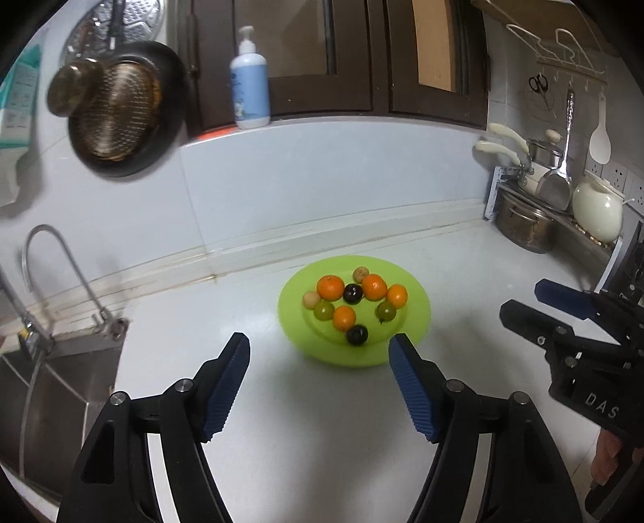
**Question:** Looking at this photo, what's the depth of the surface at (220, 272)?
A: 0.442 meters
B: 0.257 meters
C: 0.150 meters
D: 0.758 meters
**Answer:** A

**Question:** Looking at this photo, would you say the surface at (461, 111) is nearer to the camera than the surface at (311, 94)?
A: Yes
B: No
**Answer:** B

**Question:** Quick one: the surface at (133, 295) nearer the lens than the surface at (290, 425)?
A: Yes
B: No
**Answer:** B

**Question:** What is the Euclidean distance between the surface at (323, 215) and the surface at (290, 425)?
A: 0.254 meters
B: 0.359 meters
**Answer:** B

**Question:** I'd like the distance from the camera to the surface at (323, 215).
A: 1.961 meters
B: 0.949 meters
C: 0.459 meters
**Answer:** C

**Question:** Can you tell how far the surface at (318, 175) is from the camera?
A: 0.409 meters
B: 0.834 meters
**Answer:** A

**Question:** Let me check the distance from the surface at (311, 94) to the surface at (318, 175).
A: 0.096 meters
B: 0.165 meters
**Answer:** B

